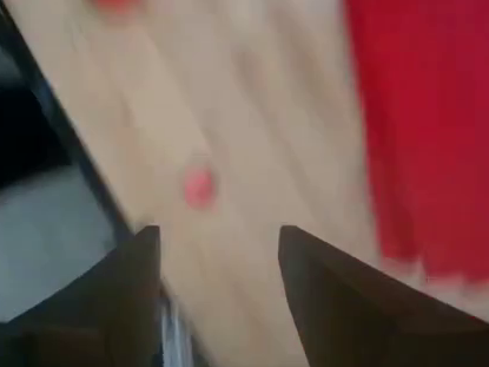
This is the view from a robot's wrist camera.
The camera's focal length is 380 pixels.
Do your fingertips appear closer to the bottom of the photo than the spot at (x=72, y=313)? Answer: no
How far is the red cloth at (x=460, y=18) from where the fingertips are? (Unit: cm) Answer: 19.2
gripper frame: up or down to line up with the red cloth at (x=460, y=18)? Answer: up
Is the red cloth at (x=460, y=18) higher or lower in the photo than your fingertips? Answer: higher
